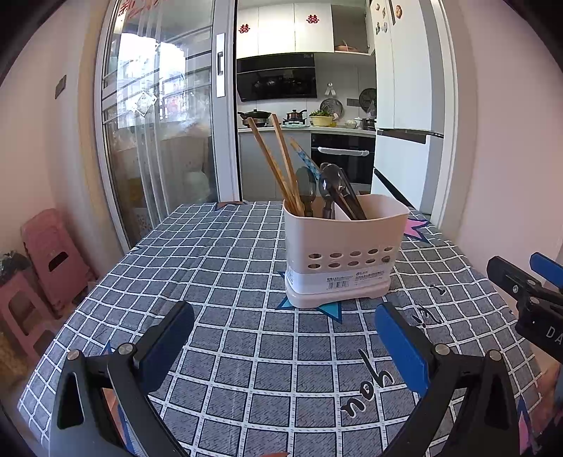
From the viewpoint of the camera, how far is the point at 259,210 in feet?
1.94

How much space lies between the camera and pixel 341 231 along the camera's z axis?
0.743 feet

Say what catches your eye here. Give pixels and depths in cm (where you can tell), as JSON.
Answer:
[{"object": "checked tablecloth", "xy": [229, 281], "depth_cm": 33.4}, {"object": "cream plastic utensil holder", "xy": [340, 259], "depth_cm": 24.9}, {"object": "glass sliding door", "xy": [158, 116]}]

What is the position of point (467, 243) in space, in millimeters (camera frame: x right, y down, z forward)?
(546, 9, 477)

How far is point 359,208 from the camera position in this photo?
0.28 meters

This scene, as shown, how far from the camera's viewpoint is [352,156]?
71.38 inches

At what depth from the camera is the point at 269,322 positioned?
0.26 meters

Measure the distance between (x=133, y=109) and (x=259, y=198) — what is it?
5.460 feet

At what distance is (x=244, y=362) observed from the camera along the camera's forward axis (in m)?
0.21

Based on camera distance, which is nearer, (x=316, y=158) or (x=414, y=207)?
(x=414, y=207)

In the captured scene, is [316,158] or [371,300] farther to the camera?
[316,158]

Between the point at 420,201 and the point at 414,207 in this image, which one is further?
the point at 414,207

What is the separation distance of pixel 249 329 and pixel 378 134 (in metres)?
1.43

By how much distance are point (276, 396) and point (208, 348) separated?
9.9 cm

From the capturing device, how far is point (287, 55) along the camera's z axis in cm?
153.9

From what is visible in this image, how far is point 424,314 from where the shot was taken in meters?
0.24

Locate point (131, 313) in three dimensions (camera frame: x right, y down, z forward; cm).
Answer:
(-23.2, 11.0, 25.8)

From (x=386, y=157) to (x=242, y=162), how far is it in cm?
141.1
